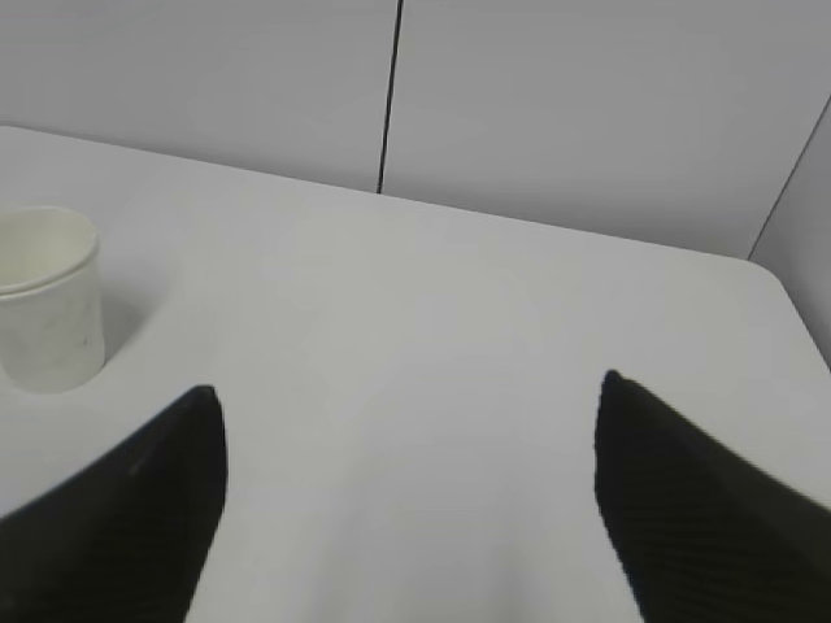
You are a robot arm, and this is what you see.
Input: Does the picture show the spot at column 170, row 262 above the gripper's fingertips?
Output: Yes.
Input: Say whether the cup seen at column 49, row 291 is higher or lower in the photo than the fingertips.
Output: The cup seen at column 49, row 291 is higher in the photo.
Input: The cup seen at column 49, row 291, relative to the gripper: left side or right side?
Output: Left!
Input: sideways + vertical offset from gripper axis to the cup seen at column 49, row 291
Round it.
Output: It's 18 cm left and 7 cm down.
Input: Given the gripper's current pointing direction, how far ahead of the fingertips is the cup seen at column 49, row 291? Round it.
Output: Roughly 21 cm ahead of the tips.
